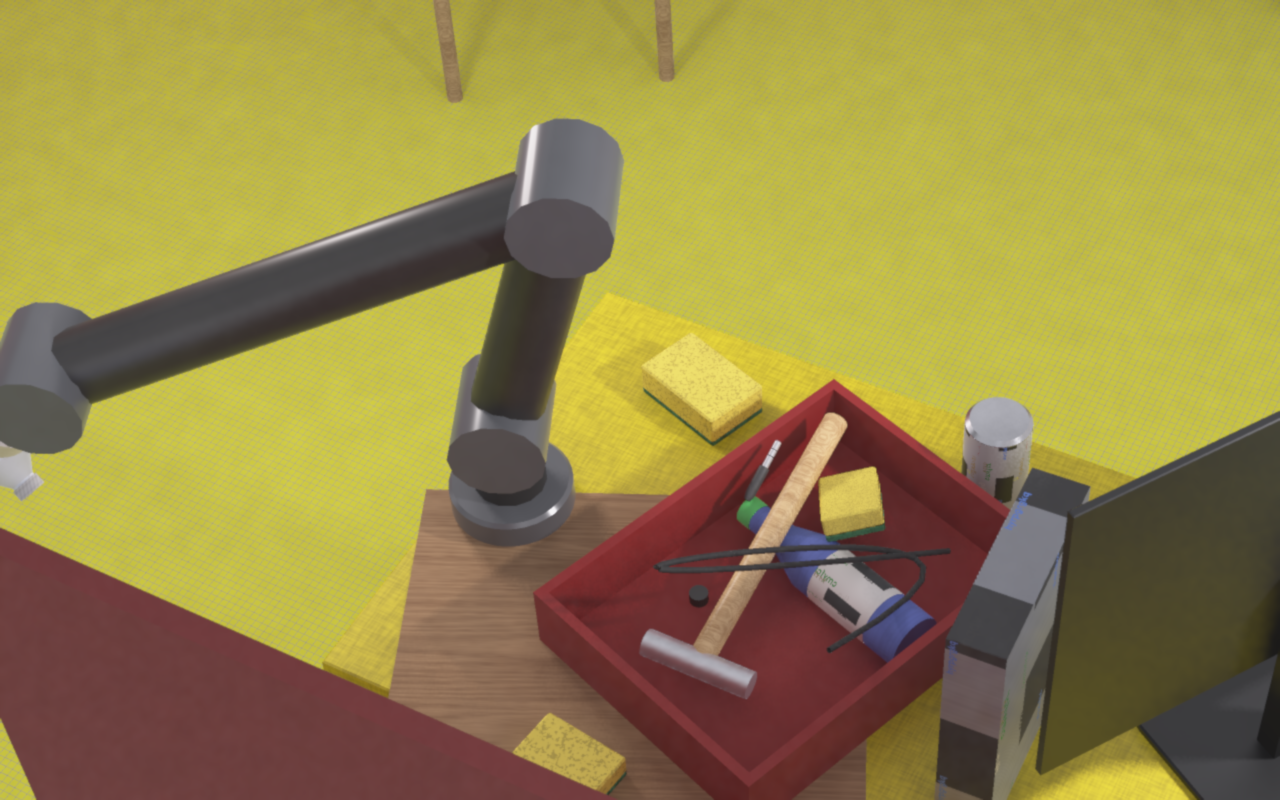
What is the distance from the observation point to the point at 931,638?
2152 mm

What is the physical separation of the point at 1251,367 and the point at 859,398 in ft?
4.751

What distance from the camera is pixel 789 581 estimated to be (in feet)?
7.538

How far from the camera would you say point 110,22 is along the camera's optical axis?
436.0 centimetres

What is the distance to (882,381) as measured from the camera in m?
3.634

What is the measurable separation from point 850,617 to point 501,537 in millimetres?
367

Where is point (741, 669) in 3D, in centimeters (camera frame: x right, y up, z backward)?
(9.4, -25.0, -216.4)

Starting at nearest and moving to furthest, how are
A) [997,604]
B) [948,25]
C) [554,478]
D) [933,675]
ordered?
[997,604], [933,675], [554,478], [948,25]

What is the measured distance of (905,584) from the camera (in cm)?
228.7

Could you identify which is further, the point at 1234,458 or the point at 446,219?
the point at 446,219

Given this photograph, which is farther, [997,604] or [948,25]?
[948,25]

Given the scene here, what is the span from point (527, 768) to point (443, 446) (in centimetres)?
213.8

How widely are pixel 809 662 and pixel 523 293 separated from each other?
453mm

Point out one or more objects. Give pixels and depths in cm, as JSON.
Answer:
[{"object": "cap", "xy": [698, 596], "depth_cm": 227.6}, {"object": "can", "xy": [998, 447], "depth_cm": 225.1}]

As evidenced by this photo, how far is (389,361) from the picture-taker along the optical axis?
12.208 feet

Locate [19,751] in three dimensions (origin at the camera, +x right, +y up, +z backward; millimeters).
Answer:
(-494, -280, -1855)

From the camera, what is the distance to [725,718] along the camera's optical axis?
7.189 ft

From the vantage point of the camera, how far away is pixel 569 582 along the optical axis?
7.312 ft
